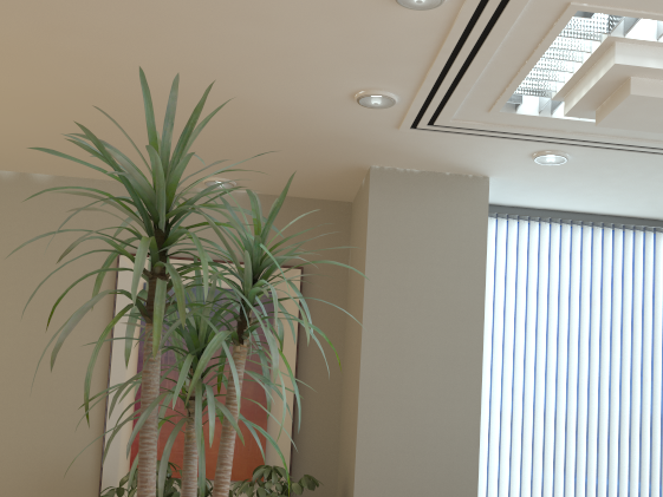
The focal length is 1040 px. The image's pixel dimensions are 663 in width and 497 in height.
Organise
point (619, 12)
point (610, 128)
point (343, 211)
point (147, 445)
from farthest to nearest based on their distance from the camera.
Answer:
point (343, 211), point (610, 128), point (619, 12), point (147, 445)

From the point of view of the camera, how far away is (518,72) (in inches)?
203

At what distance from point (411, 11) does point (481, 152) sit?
1.95m

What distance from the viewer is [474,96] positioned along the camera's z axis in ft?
18.1

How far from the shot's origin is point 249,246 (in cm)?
272

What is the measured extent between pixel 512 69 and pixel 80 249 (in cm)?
361

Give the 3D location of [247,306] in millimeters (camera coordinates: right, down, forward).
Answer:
(-216, 151, 2710)

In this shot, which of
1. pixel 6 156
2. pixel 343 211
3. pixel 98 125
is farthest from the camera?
pixel 343 211

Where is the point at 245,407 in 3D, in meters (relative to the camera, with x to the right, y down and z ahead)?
(-0.60, 1.12, 7.28)

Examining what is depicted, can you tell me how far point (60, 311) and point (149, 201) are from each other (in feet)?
16.0

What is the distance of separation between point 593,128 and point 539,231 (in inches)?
75.9

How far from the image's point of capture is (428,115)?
5785 millimetres

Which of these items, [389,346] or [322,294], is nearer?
[389,346]

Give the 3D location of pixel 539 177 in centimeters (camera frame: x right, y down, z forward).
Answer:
(136, -46, 683)

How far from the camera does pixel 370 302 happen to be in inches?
261

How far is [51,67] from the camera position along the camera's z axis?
554 cm

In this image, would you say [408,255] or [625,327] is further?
[625,327]

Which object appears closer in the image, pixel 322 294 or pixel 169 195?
pixel 169 195

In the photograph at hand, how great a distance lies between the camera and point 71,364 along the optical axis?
23.8 ft

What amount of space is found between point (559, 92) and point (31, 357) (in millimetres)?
4034

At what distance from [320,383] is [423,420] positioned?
114 centimetres

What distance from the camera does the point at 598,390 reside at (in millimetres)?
7491

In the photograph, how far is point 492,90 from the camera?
17.7 feet
